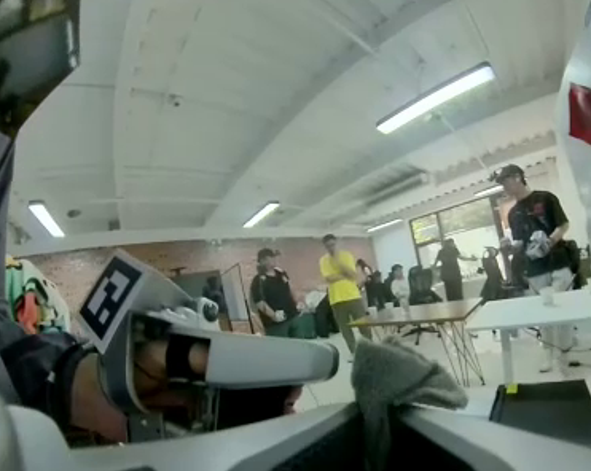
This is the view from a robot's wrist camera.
Estimate depth: the surface at (169, 258). Tell me briefly.

Approximately 4.26 metres.

At what distance from the camera does the surface at (395, 215) appear? Tell me briefly.

4.17 metres, roughly.

What distance is the surface at (387, 427) from the camera at? Tell me briefly.

0.07 metres from the camera.

depth of the surface at (351, 228)
Tell me briefly.

About 4.47 metres.

